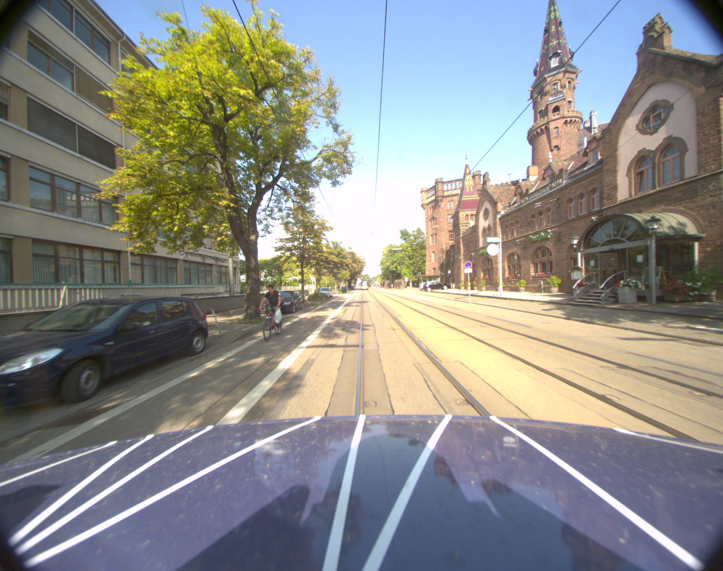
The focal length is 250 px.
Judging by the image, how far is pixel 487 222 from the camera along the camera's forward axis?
29330 mm

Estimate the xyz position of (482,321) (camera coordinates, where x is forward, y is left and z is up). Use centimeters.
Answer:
(1062, -503, -137)

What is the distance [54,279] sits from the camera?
15.3 meters

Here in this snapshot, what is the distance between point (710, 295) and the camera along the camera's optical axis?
10314mm

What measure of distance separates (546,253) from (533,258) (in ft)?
5.72

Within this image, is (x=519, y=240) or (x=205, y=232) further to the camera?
(x=519, y=240)

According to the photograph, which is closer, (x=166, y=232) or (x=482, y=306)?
(x=166, y=232)

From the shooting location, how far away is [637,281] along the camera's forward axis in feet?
44.2

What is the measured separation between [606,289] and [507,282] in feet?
39.5

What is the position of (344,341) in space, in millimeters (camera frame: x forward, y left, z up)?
(7636, 569, -1597)

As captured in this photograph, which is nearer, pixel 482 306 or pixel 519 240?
pixel 482 306

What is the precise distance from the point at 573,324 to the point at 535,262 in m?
14.4

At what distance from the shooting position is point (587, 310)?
12.1 meters

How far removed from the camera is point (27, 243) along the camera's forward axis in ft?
45.1

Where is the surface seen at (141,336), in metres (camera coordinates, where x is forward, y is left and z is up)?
(4.86, 4.25, -0.93)

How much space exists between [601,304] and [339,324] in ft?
40.5

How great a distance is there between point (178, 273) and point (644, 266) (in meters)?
34.8

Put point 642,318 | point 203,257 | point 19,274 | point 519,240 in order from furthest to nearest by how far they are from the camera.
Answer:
point 203,257 > point 519,240 > point 19,274 > point 642,318

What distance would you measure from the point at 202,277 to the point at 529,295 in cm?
3332

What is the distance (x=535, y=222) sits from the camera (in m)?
22.1

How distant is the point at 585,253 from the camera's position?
1419 cm

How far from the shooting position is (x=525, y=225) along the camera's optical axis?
23.1 metres

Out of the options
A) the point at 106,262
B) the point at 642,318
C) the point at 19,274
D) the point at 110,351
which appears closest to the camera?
the point at 110,351
